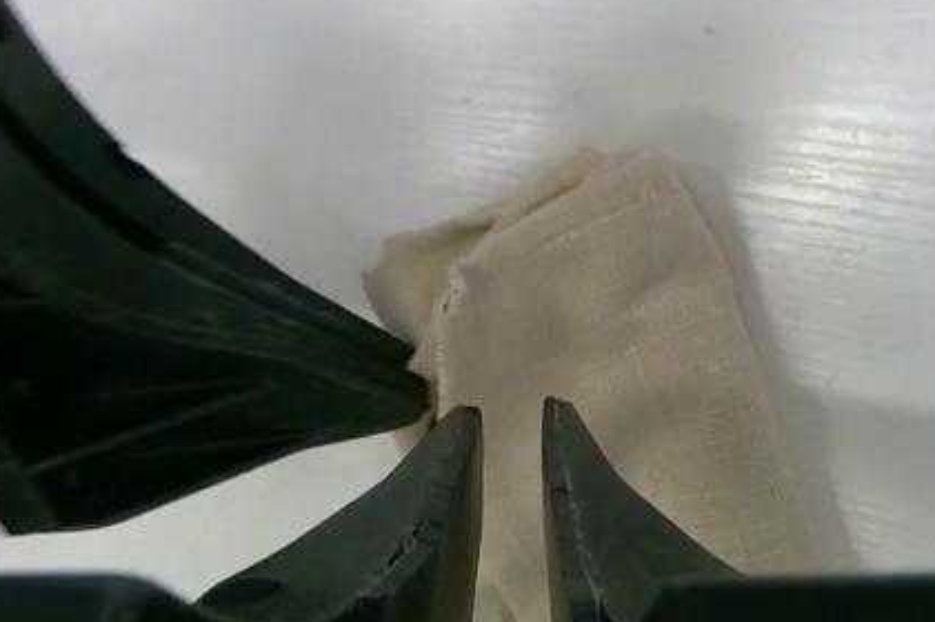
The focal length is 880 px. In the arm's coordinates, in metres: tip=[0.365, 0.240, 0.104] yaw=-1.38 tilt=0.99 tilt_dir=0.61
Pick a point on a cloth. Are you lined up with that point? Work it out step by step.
Cloth: pixel (616, 327)
Where the gripper would land if it went straight down: (643, 395)
Error right in the picture: about -0.006 m
Error up in the picture: about 0.014 m
Picture right, in the arm's axes = (cos(yaw), sin(yaw)) = (cos(-1.38), sin(-1.38)) = (0.190, -0.982)
Picture up, in the arm's axes = (-sin(yaw), cos(yaw)) = (0.982, 0.190)
Move = error right * picture right + error up * picture up = -0.006 * (0.190, -0.982) + 0.014 * (0.982, 0.190) = (0.013, 0.009) m
New position = tip + move = (0.365, 0.240) + (0.013, 0.009) = (0.378, 0.249) m
Distance to move = sqrt(0.013^2 + 0.009^2) = 0.016 m
Lined up (within 0.02 m)? 0.016 < 0.02, so yes
